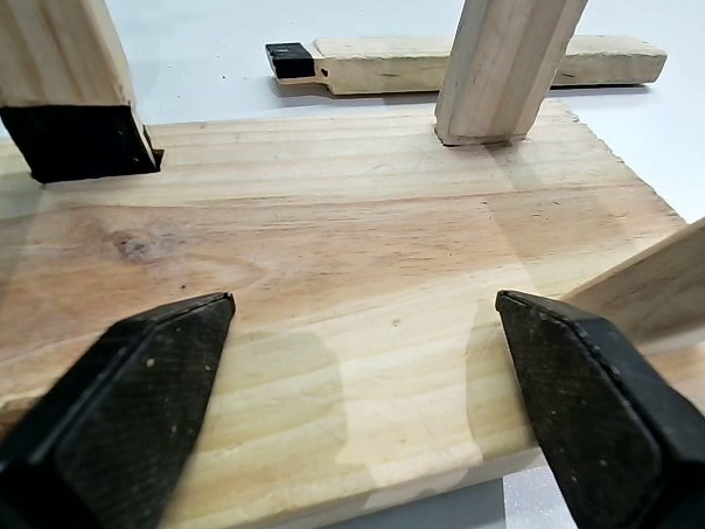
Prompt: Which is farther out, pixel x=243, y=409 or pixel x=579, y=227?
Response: pixel x=579, y=227

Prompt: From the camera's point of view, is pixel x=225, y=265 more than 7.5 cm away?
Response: yes

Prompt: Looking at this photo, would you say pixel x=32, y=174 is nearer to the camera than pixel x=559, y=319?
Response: no

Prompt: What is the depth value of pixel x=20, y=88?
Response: 11.9 cm

